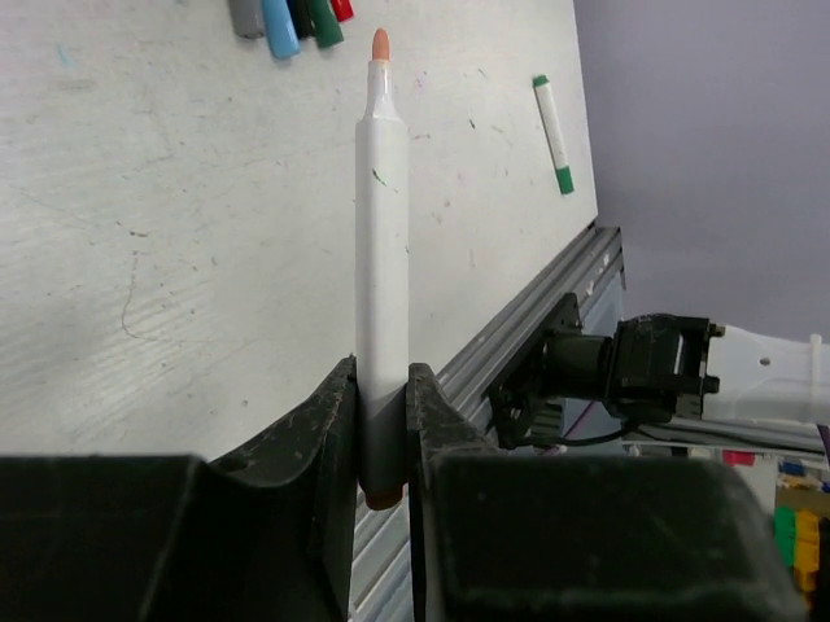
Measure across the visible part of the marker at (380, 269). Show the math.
True span: about 1.3 cm
Endpoints: (355, 269), (407, 269)
Apparent span = 407 - 355 = 52 px
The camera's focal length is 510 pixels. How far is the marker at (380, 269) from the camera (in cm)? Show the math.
Distance = focal length * true span / apparent span = 510 * 1.3 / 52 = 12.8 cm
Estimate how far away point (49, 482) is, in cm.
3.3
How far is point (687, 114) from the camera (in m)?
0.584
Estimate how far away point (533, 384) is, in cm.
47.6
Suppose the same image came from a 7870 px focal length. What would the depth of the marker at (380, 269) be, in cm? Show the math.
Distance = focal length * true span / apparent span = 7870 * 1.3 / 52 = 196.8 cm
